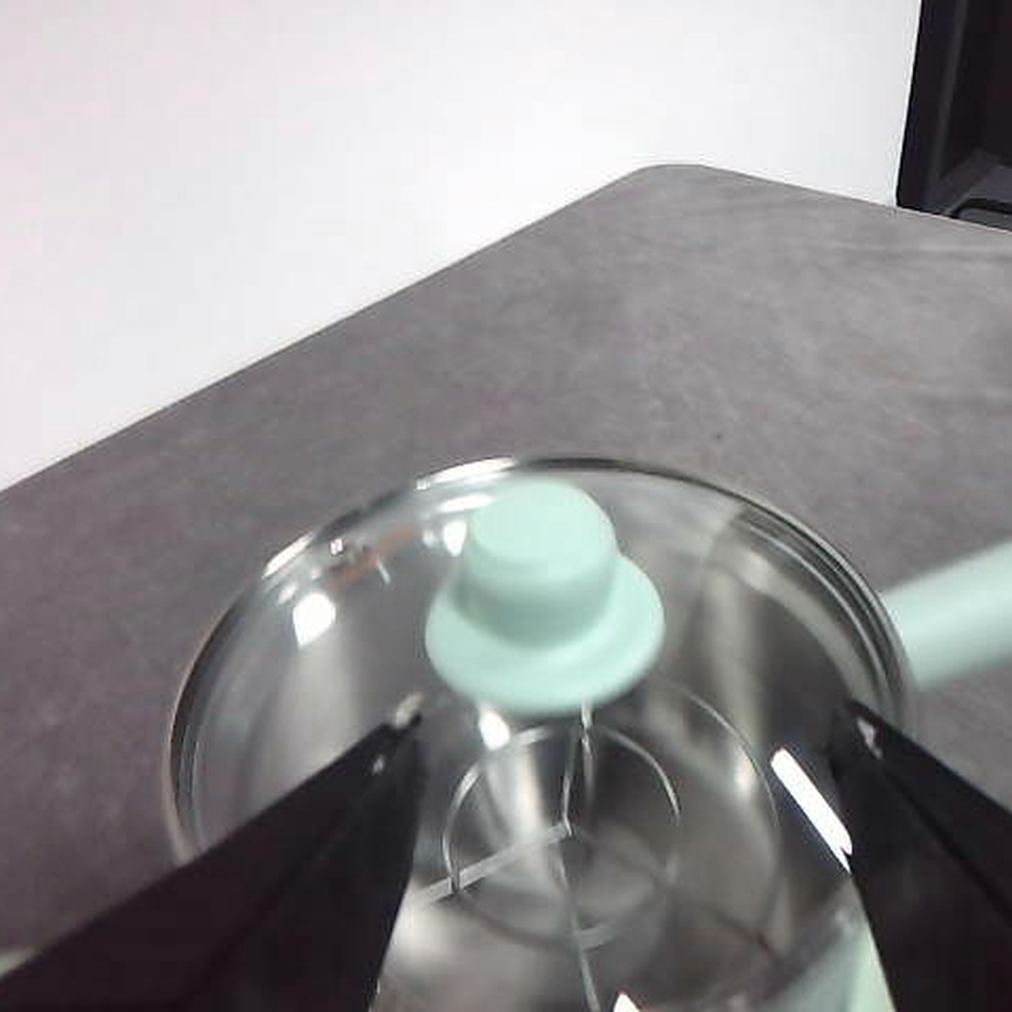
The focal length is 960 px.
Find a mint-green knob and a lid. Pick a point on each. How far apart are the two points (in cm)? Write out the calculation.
Mint-green knob: pixel (542, 620), depth ≈ 18.5 cm
Lid: pixel (627, 669), depth ≈ 18.9 cm
Offset across the image ≈ 1.9 cm
Depth offset = 18.9 - 18.5 = 0.4 cm
Distance = √(offset across the image² + depth offset²) = √(1.9² + 0.4²) = 1.9 cm
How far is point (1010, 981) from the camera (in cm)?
7.6
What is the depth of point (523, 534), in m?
0.185
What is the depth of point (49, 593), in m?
0.445
